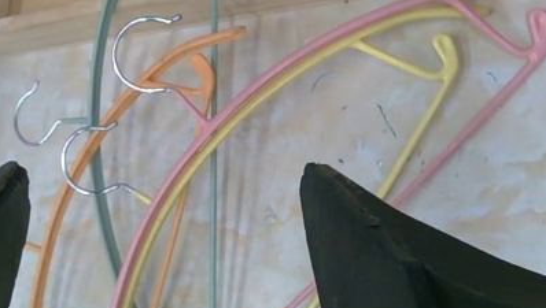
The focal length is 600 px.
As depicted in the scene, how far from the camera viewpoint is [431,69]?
15.13 inches

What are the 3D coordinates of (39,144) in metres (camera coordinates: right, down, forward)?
(-0.221, -0.008, 0.537)

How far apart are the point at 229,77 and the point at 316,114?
0.258ft

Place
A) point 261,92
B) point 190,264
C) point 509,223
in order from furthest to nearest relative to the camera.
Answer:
point 190,264 → point 261,92 → point 509,223

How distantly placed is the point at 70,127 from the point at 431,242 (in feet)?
1.55

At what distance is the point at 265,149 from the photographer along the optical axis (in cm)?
42.8

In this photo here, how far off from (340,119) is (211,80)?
91mm

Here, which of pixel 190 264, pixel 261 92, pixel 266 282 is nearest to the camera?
pixel 261 92

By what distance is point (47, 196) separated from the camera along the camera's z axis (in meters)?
0.52

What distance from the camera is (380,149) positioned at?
391 millimetres

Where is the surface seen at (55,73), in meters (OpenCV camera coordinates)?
(-0.210, -0.077, 0.545)

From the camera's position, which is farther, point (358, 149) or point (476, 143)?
point (358, 149)

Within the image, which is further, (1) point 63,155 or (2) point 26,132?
(2) point 26,132

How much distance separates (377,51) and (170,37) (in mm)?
188

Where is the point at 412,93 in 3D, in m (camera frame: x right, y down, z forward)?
(0.086, -0.039, 0.387)

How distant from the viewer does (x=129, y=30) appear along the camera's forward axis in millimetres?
507

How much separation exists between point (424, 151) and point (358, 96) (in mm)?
56

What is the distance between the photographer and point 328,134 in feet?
1.34

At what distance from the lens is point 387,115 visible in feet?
1.29

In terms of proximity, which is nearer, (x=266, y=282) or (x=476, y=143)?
(x=476, y=143)

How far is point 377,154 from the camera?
0.39 meters

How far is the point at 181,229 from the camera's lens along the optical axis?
17.69 inches

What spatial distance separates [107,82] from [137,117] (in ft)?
0.17
